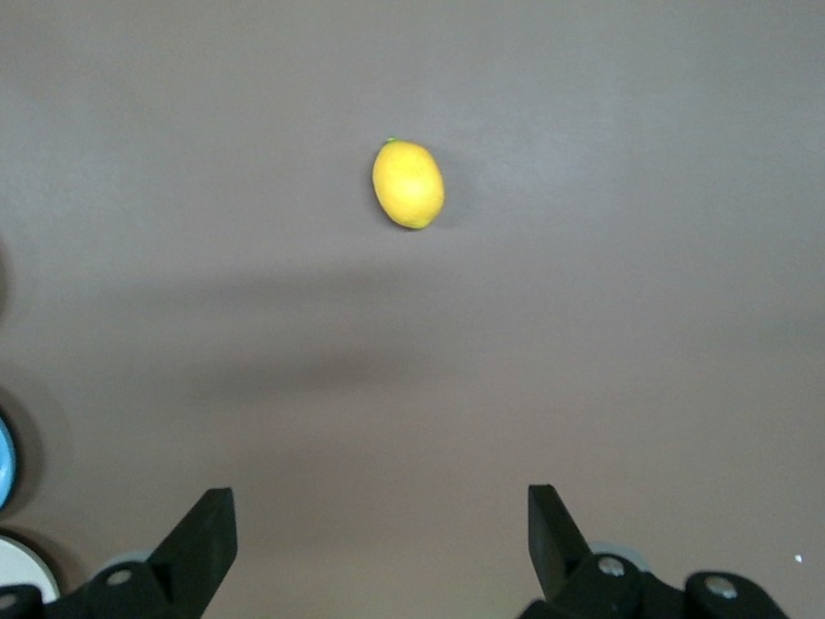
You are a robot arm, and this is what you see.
For the lemon, is its width over 100 millimeters? Write 1 for yes and 0 for no. -> 0
So how far away from us is the lemon in this picture? Reply in plain English. -> The camera is 456 millimeters from the lemon.
